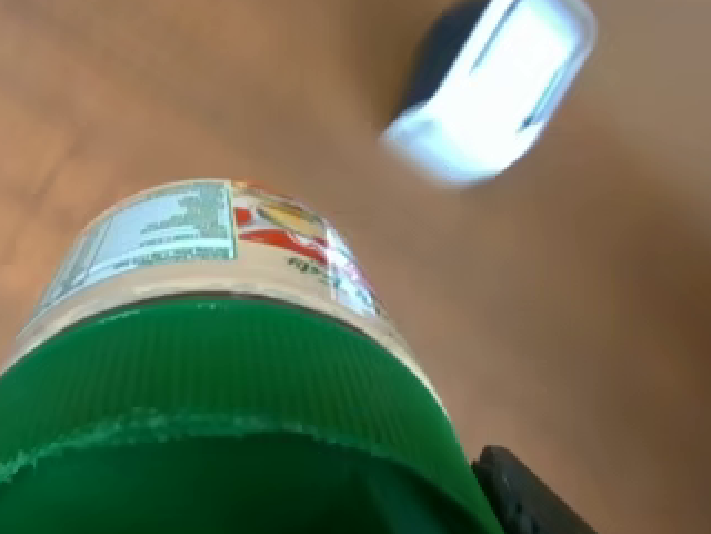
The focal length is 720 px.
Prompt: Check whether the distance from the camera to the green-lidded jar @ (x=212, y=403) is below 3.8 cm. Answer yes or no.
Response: No

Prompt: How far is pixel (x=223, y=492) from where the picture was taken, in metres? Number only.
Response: 0.064

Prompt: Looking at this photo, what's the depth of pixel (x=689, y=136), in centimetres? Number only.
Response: 70.0

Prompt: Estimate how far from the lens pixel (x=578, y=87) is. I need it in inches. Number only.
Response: 26.6

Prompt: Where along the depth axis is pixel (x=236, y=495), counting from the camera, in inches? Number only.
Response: 2.5

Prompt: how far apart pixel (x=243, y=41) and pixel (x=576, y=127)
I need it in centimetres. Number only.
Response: 33.8

